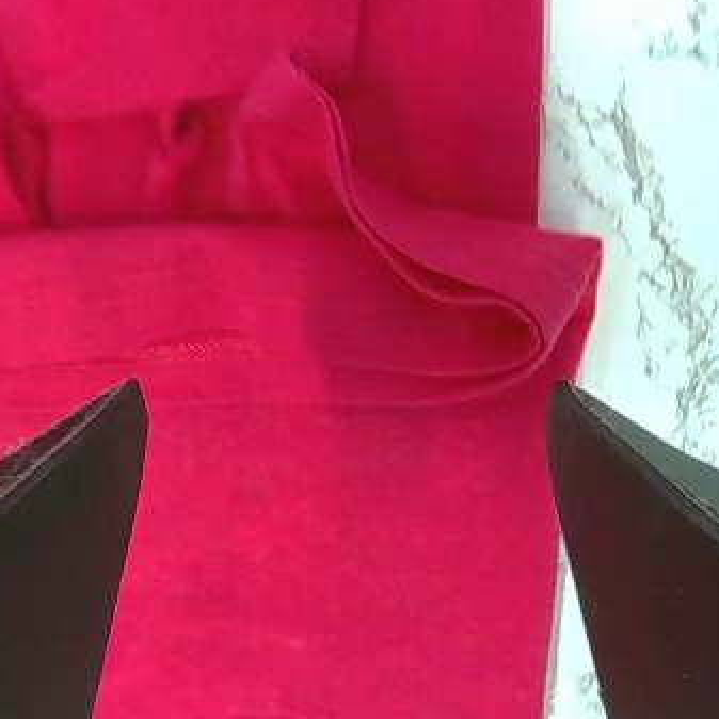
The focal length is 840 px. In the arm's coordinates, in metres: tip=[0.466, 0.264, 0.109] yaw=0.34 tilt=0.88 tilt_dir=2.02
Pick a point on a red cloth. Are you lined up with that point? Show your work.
Red cloth: at (141, 80)
Spot straight below the gripper: (384, 372)
Error right in the picture ~ -0.065 m
Error up in the picture ~ 0.080 m
Picture right, in the arm's axes = (cos(yaw), sin(yaw)) = (cos(0.34), sin(0.34)) = (0.943, 0.333)
Picture up, in the arm's axes = (-sin(yaw), cos(yaw)) = (-0.333, 0.943)
Move = error right * picture right + error up * picture up = -0.065 * (0.943, 0.333) + 0.080 * (-0.333, 0.943) = (-0.088, 0.054) m
New position = tip + move = (0.466, 0.264) + (-0.088, 0.054) = (0.378, 0.318) m
Distance to move = sqrt((-0.088)**2 + 0.054**2) = 0.103 m
Lined up (within 0.02 m)? 0.103 >= 0.02, so no
